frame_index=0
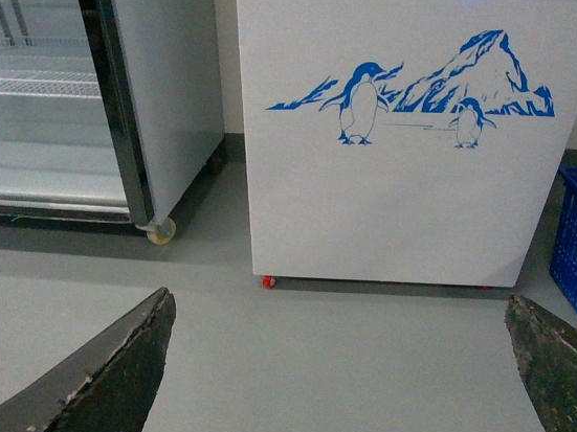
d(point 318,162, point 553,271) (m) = 0.547
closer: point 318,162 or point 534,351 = point 534,351
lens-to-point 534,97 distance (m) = 0.570
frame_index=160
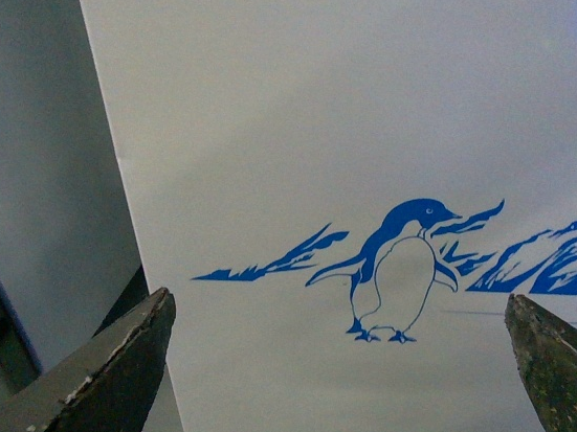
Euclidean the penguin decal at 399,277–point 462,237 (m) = 0.048
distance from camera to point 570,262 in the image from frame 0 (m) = 0.767
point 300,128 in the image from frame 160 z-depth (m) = 0.232
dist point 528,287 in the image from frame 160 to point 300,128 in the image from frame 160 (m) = 0.189
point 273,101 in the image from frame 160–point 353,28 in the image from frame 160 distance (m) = 0.055
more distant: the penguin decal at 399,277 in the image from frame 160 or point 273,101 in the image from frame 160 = penguin decal at 399,277 in the image from frame 160
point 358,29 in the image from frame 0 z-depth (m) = 0.554
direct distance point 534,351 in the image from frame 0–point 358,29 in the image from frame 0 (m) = 0.546
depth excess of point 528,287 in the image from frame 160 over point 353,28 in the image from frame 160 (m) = 0.070
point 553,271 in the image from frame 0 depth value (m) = 0.817
